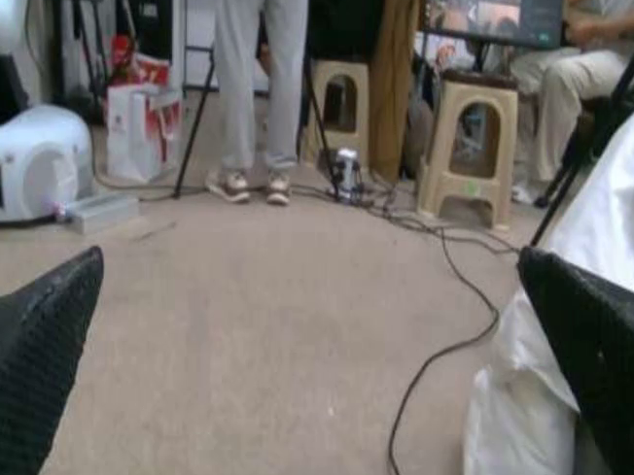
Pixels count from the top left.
The depth of the point at column 7, row 80 is 1.3 m.
The difference in camera distance, the point at column 448, row 204 minus the point at column 280, row 332, is 1.1 m.
In the real scene, the point at column 414, row 11 and the point at column 234, row 147 are separated by 1.1 m, point to point.
